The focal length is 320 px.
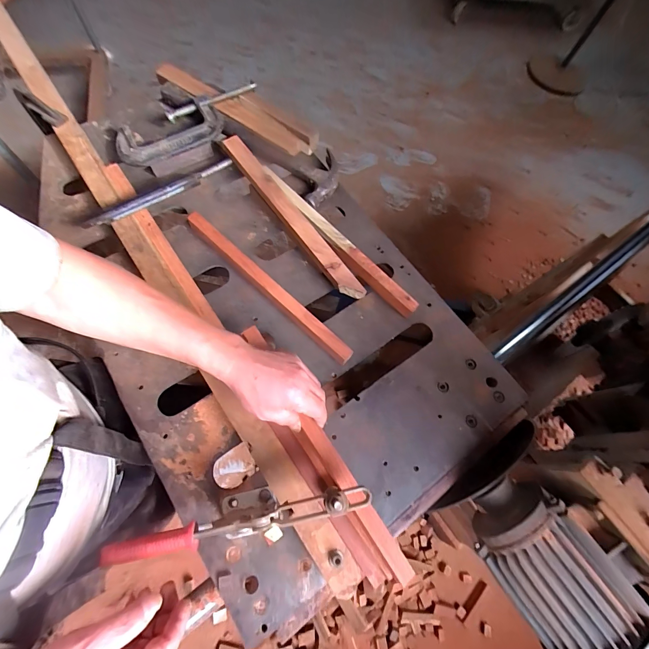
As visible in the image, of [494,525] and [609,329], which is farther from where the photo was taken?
[609,329]

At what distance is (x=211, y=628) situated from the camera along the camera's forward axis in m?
0.954

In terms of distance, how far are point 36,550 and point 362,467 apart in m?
0.358

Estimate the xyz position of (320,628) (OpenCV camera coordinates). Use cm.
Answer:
(-1.2, 89.3, 95.3)

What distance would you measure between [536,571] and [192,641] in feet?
3.293

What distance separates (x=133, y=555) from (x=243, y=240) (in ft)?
1.514

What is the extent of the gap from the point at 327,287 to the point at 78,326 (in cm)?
34.4

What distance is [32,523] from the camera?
279mm

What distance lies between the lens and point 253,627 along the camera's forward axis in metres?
0.384

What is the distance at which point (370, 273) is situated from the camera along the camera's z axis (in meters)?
0.546

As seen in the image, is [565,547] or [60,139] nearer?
[565,547]

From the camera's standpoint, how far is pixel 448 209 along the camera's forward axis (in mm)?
1681

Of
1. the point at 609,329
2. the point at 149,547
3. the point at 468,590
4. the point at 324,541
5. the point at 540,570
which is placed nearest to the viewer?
the point at 149,547

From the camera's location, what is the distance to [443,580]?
1080 millimetres

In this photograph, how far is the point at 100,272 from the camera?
336mm

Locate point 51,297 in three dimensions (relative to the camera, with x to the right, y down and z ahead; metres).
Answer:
(-0.268, -0.027, 0.318)

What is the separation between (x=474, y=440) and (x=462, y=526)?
0.705 m

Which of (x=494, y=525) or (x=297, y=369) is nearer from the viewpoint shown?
(x=297, y=369)

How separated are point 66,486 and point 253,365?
21.0cm

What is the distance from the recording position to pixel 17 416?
0.259 metres

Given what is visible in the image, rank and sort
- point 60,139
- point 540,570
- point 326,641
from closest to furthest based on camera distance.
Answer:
point 540,570, point 60,139, point 326,641

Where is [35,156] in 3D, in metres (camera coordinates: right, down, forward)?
(-1.391, -0.806, 1.559)

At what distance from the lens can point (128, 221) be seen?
52.2cm
